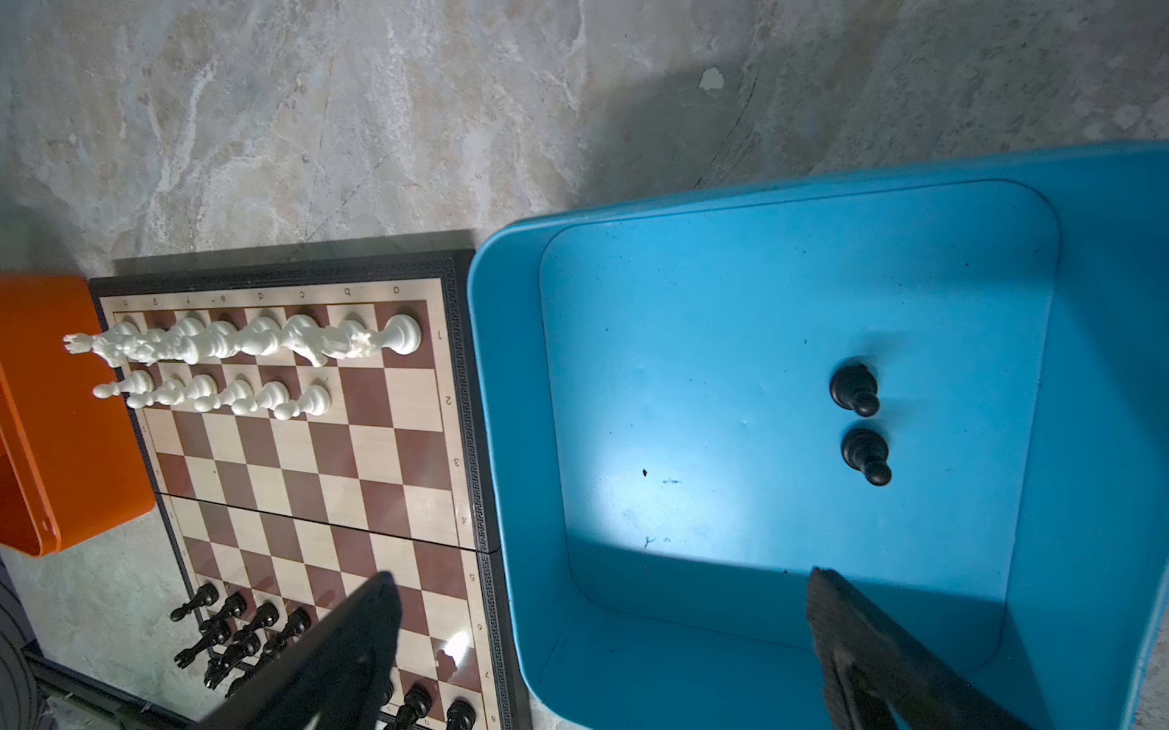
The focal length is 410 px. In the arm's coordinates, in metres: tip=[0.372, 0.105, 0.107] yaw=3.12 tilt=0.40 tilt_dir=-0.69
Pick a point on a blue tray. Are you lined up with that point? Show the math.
Blue tray: pixel (500, 443)
Going straight down, the gripper lands at: (665, 430)
Gap right in the image ≈ -0.052 m
Gap up in the image ≈ 0.009 m (measured in the arm's xy plane; from this camera angle, the point appears below the landing spot)
Image right, in the arm's axes = (cos(yaw), sin(yaw)) = (cos(3.12), sin(3.12)) = (-1.000, 0.022)
Image up, in the arm's axes = (-sin(yaw), cos(yaw)) = (-0.022, -1.000)
Move = gap right · image right + gap up · image up = -0.052 · (-1.000, 0.022) + 0.009 · (-0.022, -1.000) = (0.052, -0.010) m
New position = tip + move = (0.372, 0.105) + (0.052, -0.010) = (0.424, 0.095) m
Length of the move = √(0.052² + (-0.010)²) = 0.053 m
Lined up (within 0.02 m)? 0.053 ≥ 0.02, so no
